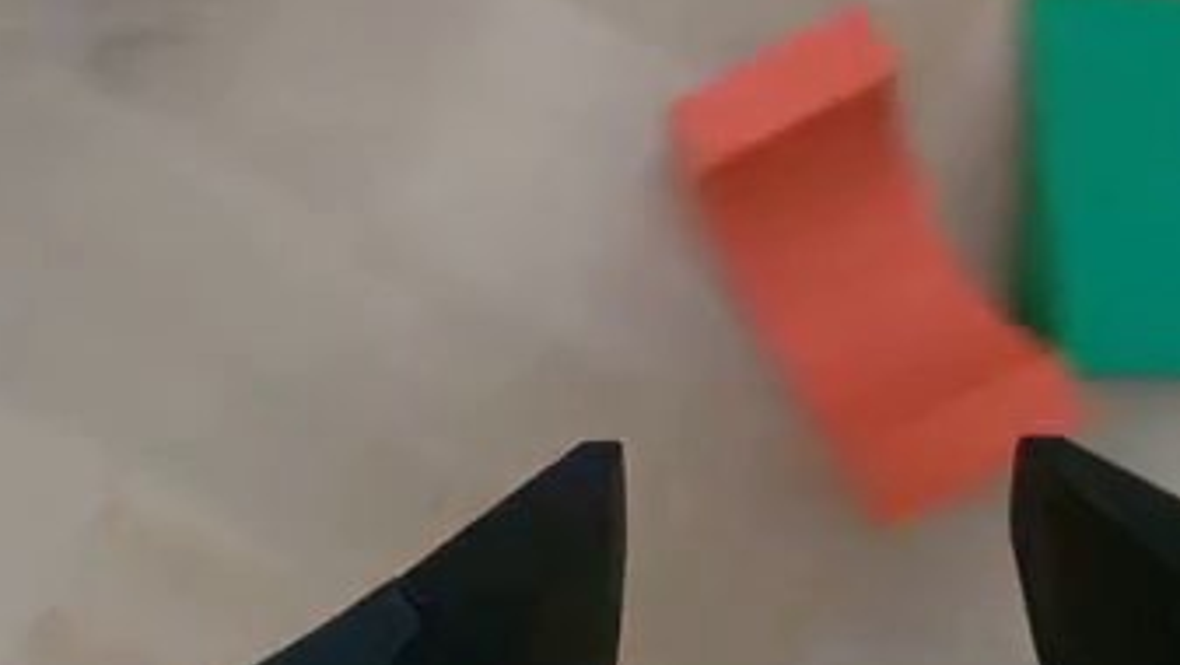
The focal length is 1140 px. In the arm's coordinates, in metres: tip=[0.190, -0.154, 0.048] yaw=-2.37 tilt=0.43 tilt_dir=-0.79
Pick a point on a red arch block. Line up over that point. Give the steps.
Red arch block: at (873, 309)
Where the gripper would land: (777, 448)
Gap right in the image ≈ 0.011 m
Gap up in the image ≈ 0.019 m
Image right, in the arm's axes = (cos(yaw), sin(yaw)) = (cos(-2.37), sin(-2.37)) = (-0.717, -0.697)
Image up, in the arm's axes = (-sin(yaw), cos(yaw)) = (0.697, -0.717)
Move = gap right * image right + gap up * image up = 0.011 * (-0.717, -0.697) + 0.019 * (0.697, -0.717) = (0.005, -0.021) m
Target = tip + move = (0.190, -0.154) + (0.005, -0.021) = (0.195, -0.175) m
Distance to move = sqrt(0.005^2 + (-0.021)^2) = 0.022 m
Lined up before the move (within 0.02 m)? 0.022 >= 0.02, so no
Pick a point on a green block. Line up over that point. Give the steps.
Green block: at (1143, 180)
Where the gripper would land: (777, 448)
Gap right in the image ≈ 0.049 m
Gap up in the image ≈ 0.037 m
Image right, in the arm's axes = (cos(yaw), sin(yaw)) = (cos(-2.37), sin(-2.37)) = (-0.717, -0.697)
Image up, in the arm's axes = (-sin(yaw), cos(yaw)) = (0.697, -0.717)
Move = gap right * image right + gap up * image up = 0.049 * (-0.717, -0.697) + 0.037 * (0.697, -0.717) = (-0.009, -0.061) m
Target = tip + move = (0.190, -0.154) + (-0.009, -0.061) = (0.181, -0.215) m
Distance to move = sqrt((-0.009)^2 + (-0.061)^2) = 0.062 m
Lined up before the move (within 0.02 m)? 0.062 >= 0.02, so no
